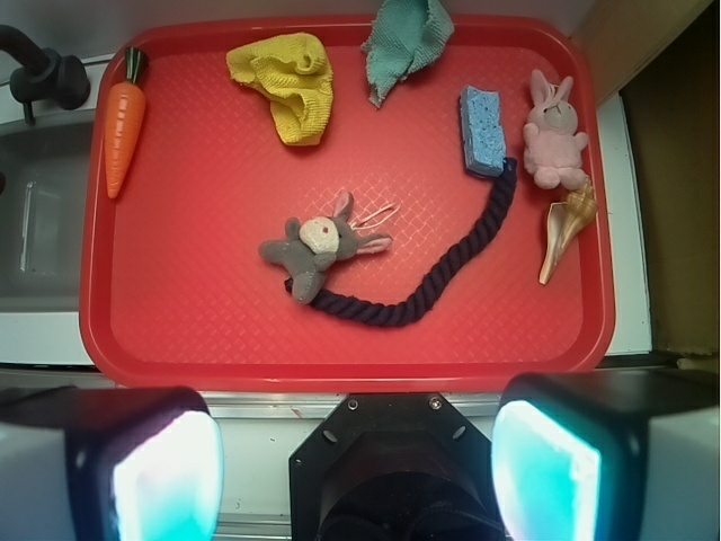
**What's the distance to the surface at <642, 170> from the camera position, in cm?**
29.2 centimeters

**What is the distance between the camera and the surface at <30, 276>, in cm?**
30.8 centimeters

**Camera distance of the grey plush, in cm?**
25.2 centimeters

